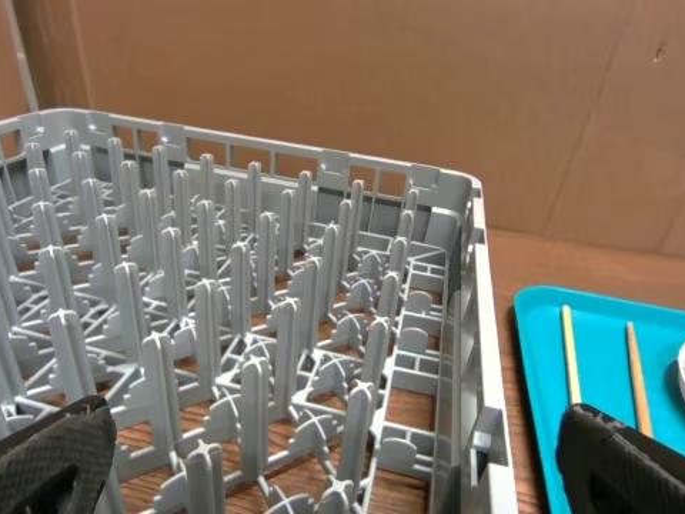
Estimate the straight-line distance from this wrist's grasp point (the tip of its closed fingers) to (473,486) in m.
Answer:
0.122

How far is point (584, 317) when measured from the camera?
1.441 feet

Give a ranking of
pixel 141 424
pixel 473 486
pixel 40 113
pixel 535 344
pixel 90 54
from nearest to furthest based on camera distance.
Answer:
pixel 473 486 → pixel 141 424 → pixel 535 344 → pixel 40 113 → pixel 90 54

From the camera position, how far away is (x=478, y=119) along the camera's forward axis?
539mm

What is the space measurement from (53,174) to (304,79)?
11.97 inches

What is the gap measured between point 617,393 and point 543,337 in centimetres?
7.1

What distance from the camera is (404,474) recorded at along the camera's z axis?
0.273 m

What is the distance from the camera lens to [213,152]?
1.688 ft

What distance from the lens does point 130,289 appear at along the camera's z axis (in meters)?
0.277

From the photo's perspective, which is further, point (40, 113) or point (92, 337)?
point (40, 113)

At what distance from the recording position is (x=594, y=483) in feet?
0.274

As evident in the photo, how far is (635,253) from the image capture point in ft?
1.912

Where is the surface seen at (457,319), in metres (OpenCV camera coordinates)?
(0.076, 0.041, 0.310)

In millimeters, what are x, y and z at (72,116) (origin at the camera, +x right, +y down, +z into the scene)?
(-308, -160, 522)

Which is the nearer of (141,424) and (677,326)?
(141,424)

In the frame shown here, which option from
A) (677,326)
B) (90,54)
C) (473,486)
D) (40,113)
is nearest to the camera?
(473,486)

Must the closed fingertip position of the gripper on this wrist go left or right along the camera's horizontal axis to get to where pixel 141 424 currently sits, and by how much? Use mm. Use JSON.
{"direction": "left", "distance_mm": 120}

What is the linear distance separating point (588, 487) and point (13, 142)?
0.575 meters

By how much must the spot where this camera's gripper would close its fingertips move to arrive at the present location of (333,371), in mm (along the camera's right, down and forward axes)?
(-4, 43, 216)

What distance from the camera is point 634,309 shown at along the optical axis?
1.441ft

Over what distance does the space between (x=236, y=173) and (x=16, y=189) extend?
0.223m

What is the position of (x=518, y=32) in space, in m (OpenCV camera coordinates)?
(0.186, -0.237, 0.489)

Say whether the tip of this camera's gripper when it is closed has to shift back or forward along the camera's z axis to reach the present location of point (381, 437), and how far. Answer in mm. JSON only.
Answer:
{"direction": "forward", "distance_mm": 192}

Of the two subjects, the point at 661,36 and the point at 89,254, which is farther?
the point at 661,36

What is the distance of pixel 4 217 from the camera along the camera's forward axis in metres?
0.415

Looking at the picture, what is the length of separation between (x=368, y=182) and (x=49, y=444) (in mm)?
455

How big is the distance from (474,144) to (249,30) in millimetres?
295
